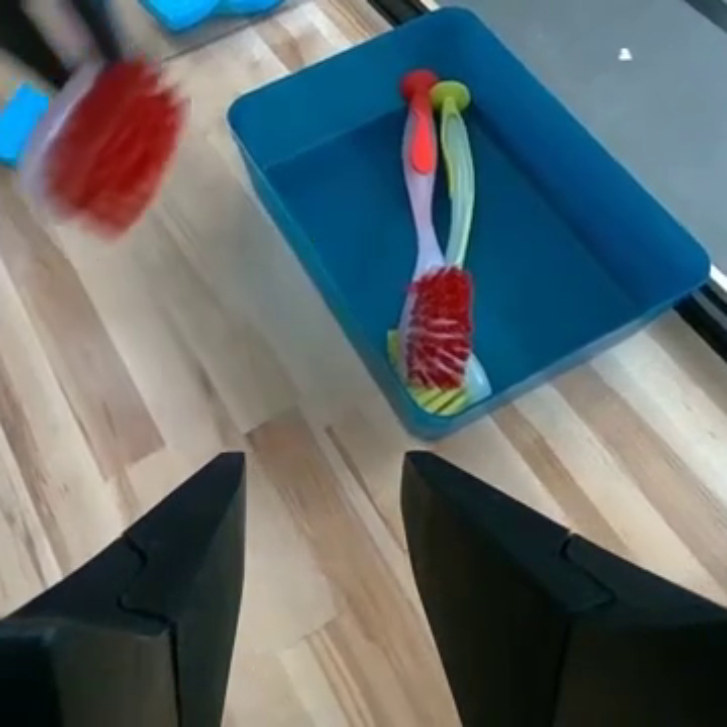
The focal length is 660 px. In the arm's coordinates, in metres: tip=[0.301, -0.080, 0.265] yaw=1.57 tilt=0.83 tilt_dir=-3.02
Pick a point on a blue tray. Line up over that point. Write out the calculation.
Blue tray: pixel (582, 184)
Going straight down, the gripper lands at: (359, 622)
Gap right in the picture ~ 0.155 m
Gap up in the picture ~ 0.253 m
Picture right, in the arm's axes = (cos(yaw), sin(yaw)) = (cos(1.57), sin(1.57)) = (0.001, 1.000)
Picture up, in the arm's axes = (-sin(yaw), cos(yaw)) = (-1.000, 0.001)
Move = gap right * picture right + gap up * picture up = 0.155 * (0.001, 1.000) + 0.253 * (-1.000, 0.001) = (-0.253, 0.155) m
Target = tip + move = (0.301, -0.080) + (-0.253, 0.155) = (0.048, 0.075) m
Distance to move = sqrt((-0.253)**2 + 0.155**2) = 0.297 m
Lined up before moving (within 0.02 m)? 0.297 >= 0.02, so no
